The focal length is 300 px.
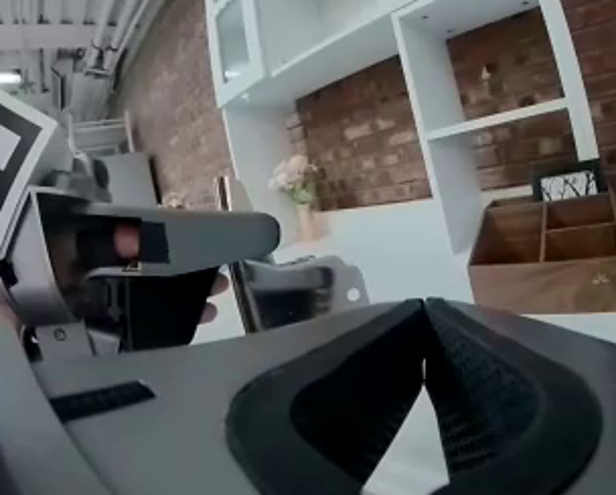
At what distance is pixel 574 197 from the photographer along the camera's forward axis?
30.9 cm

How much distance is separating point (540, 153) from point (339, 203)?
2.466 feet

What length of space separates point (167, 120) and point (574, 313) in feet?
9.051

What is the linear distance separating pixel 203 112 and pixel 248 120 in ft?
3.242

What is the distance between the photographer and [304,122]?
3.837ft

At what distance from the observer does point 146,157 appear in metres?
2.871

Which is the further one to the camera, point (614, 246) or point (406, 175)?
point (406, 175)

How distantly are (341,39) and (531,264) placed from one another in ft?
1.899

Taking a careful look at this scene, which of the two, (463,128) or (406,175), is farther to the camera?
(406,175)

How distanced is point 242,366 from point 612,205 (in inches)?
16.57

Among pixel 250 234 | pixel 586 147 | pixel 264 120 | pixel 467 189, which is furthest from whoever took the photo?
pixel 264 120

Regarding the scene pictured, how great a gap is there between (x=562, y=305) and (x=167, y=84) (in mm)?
2724

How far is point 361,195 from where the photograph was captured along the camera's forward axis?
42.63 inches

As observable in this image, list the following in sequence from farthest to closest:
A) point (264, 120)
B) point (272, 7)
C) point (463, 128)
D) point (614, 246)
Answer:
point (264, 120) → point (272, 7) → point (463, 128) → point (614, 246)

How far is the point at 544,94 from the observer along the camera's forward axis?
50.9 centimetres

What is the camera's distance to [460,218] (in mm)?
577

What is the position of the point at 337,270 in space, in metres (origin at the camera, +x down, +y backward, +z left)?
(0.016, -0.214, -0.019)

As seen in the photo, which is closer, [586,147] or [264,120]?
[586,147]

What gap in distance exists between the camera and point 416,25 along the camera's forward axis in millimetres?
478

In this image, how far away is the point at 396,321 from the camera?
0.100 m

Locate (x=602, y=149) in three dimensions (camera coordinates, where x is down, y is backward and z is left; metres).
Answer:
(-0.185, -0.458, -0.660)

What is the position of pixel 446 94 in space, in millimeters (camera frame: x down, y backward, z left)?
(-330, -563, -291)

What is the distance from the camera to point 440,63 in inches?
21.57
